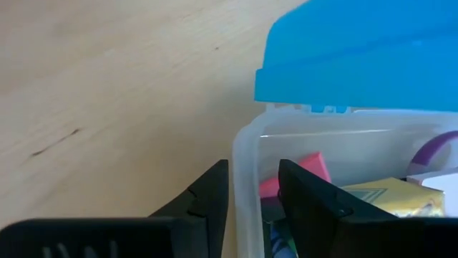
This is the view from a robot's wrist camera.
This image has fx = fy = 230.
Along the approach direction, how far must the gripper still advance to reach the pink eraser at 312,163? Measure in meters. about 0.024m
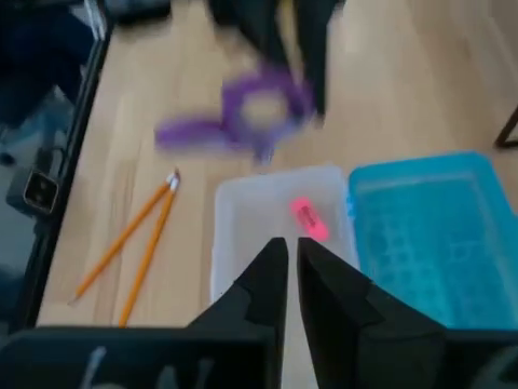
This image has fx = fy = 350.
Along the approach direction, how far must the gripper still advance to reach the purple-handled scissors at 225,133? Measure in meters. about 0.062m
